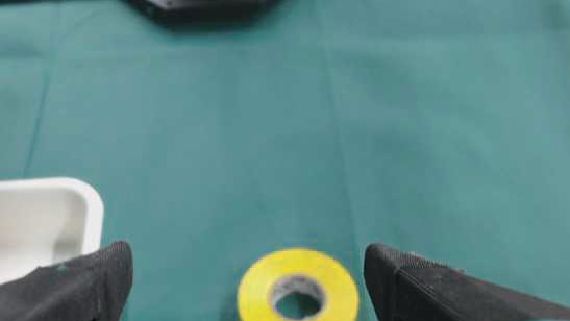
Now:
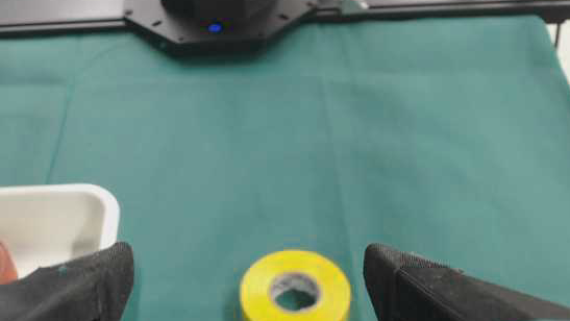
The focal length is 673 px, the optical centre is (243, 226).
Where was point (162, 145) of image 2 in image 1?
[150, 127]
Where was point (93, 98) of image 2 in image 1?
[74, 73]
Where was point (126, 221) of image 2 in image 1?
[111, 219]
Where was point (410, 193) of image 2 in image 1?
[421, 179]
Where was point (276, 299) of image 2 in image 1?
[277, 305]
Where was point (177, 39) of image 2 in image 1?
[165, 3]
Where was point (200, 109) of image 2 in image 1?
[192, 85]
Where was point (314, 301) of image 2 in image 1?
[318, 308]
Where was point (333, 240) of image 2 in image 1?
[339, 234]
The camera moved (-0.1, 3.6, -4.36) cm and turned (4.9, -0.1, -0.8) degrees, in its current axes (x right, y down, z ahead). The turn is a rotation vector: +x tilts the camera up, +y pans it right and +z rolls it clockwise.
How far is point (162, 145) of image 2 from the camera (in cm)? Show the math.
Same point in image 1: (150, 127)
Lens distortion: small
Without the rotation = (150, 127) rotated by (-4.9, 0.1, 0.8) degrees = (153, 184)
Parallax in y = 184 - 145 = 39 px
Pixels from centre = 184 - 226 = -42 px
Depth = (focal length * move down - pixels from centre * move ahead) / parallax = (673 * 3.6 - (-42) * (-4.36)) / 39 = (2422.8 - 183.12) / 39 = 2239.68 / 39 = 57.4 cm
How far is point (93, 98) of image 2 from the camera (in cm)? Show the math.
Same point in image 1: (74, 73)
Lens distortion: small
Without the rotation = (74, 73) rotated by (-4.9, 0.1, 0.8) degrees = (80, 130)
Parallax in y = 130 - 98 = 32 px
Pixels from centre = 130 - 226 = -96 px
Depth = (focal length * move down - pixels from centre * move ahead) / parallax = (673 * 3.6 - (-96) * (-4.36)) / 32 = (2422.8 - 418.56) / 32 = 2004.24 / 32 = 62.6 cm
